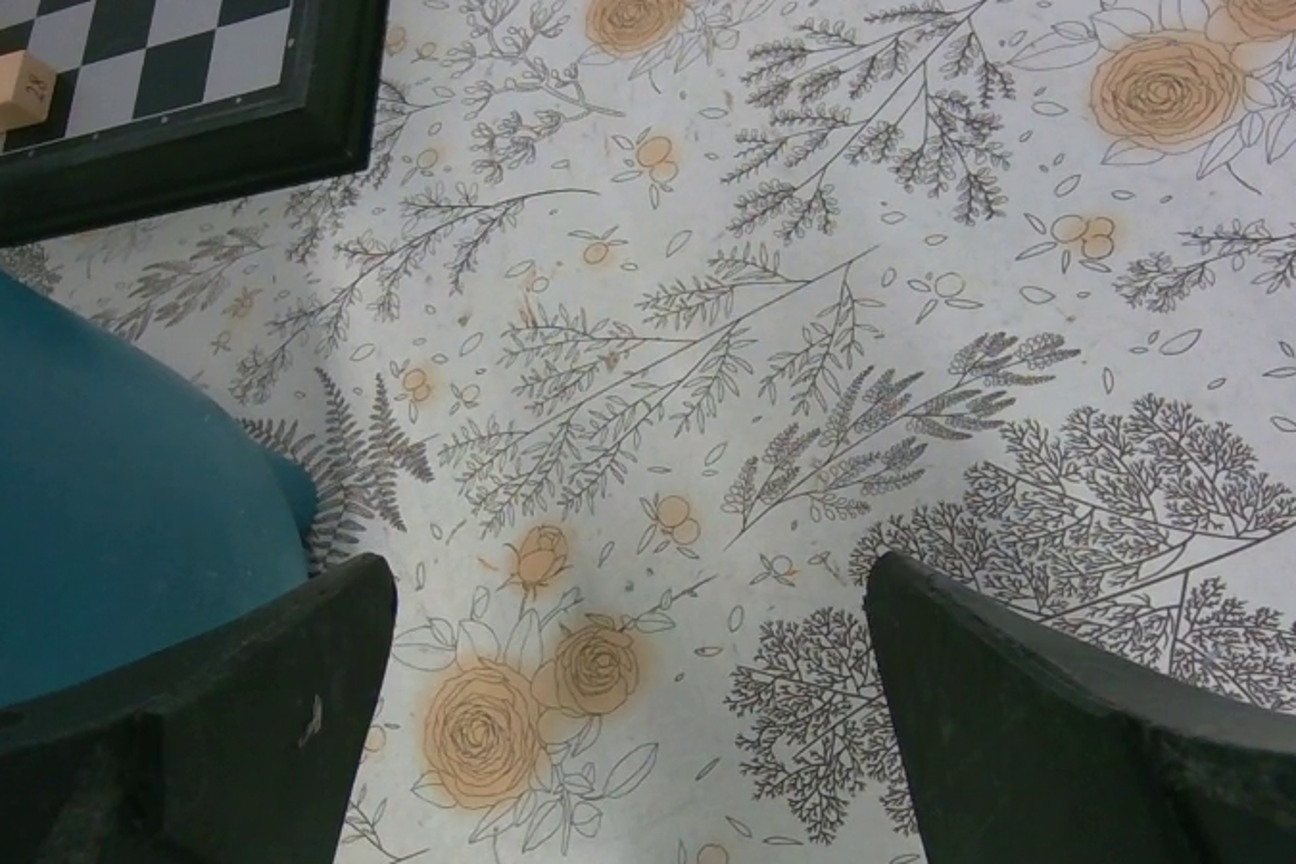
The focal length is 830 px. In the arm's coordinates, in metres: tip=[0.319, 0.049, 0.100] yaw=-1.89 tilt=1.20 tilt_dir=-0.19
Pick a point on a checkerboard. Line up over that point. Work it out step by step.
Checkerboard: at (154, 58)
Spot straight below the gripper: (739, 632)
Offset right in the image ≈ -0.222 m
Offset up in the image ≈ 0.233 m
Image right, in the arm's axes = (cos(yaw), sin(yaw)) = (cos(-1.89), sin(-1.89)) = (-0.314, -0.949)
Image up, in the arm's axes = (-sin(yaw), cos(yaw)) = (0.949, -0.314)
Move = offset right × image right + offset up × image up = -0.222 × (-0.314, -0.949) + 0.233 × (0.949, -0.314) = (0.291, 0.138) m
New position = tip + move = (0.319, 0.049) + (0.291, 0.138) = (0.610, 0.187) m
Length of the move = √(0.291² + 0.138²) = 0.322 m
Lined up before moving (within 0.02 m)? 0.322 ≥ 0.02, so no
